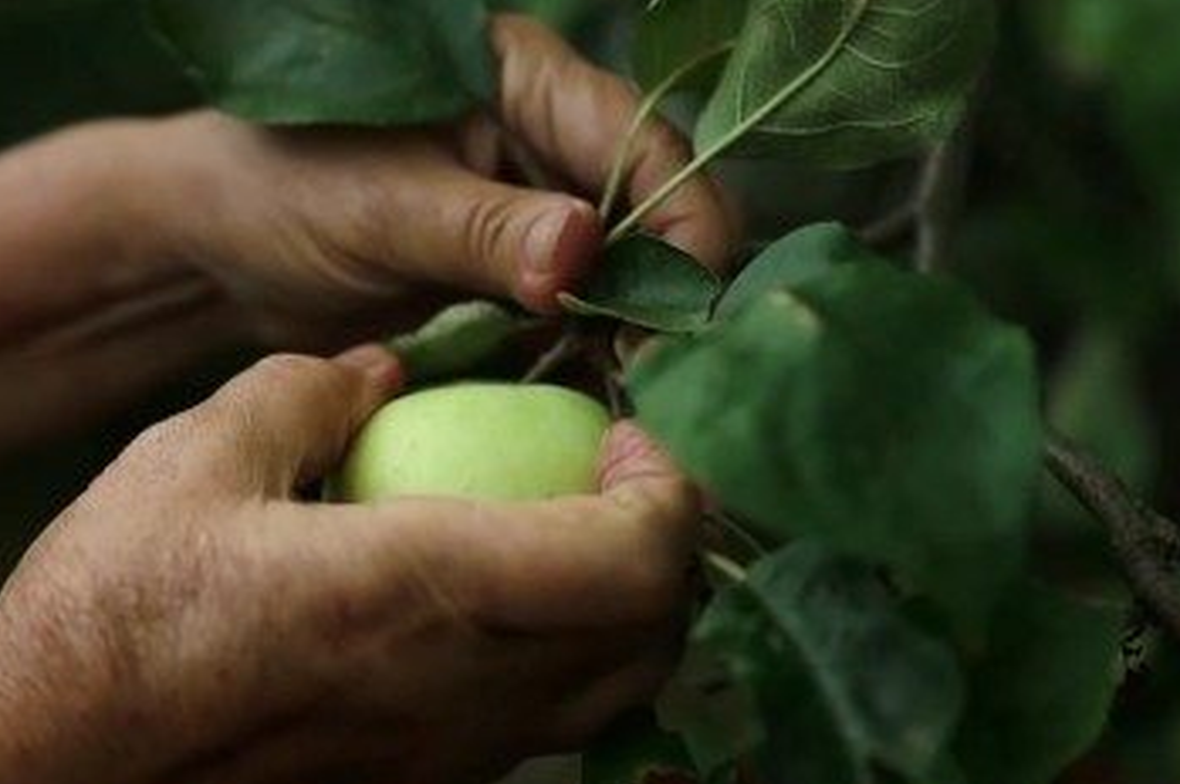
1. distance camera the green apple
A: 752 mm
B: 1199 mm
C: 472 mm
A: 752 mm
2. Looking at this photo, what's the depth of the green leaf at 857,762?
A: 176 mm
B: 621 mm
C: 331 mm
B: 621 mm
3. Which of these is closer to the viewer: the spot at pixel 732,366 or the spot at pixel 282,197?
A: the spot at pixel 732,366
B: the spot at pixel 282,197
A: the spot at pixel 732,366
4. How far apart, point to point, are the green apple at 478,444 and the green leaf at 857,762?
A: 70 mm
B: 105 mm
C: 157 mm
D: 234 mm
C: 157 mm
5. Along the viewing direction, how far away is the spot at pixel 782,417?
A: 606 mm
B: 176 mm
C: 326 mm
A: 606 mm
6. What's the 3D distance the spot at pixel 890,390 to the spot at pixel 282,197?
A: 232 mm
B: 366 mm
B: 366 mm
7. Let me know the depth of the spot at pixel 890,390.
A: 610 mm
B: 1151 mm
A: 610 mm
